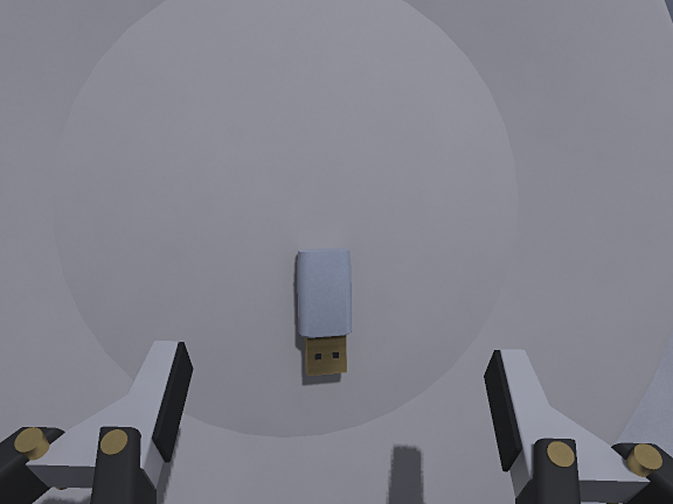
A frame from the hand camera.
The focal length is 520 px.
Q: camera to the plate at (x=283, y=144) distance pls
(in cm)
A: About 15.0 centimetres from the camera.
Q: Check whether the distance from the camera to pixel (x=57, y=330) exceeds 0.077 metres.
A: yes
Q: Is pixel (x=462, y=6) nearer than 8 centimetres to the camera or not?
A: no
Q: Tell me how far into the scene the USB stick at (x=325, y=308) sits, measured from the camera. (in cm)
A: The USB stick at (x=325, y=308) sits about 14.9 centimetres away.
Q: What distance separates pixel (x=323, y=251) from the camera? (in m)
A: Depth: 0.148 metres.
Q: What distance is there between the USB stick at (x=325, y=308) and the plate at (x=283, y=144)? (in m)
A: I'd say 0.049 metres.
